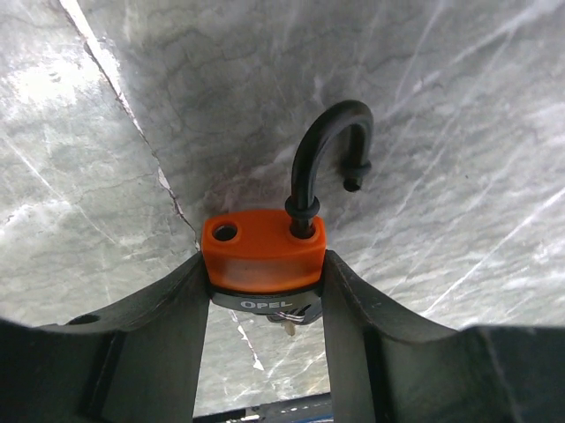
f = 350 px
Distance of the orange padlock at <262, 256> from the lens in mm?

The camera is 112 millimetres from the orange padlock at <262, 256>.

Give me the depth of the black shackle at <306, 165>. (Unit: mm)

It's about 94 millimetres away.

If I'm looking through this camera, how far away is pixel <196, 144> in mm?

It's 107 millimetres away.

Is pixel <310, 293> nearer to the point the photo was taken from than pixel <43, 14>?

no

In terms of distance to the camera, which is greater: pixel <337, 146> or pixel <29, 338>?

Pixel <337, 146>.

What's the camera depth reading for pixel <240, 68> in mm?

The depth is 91 millimetres.

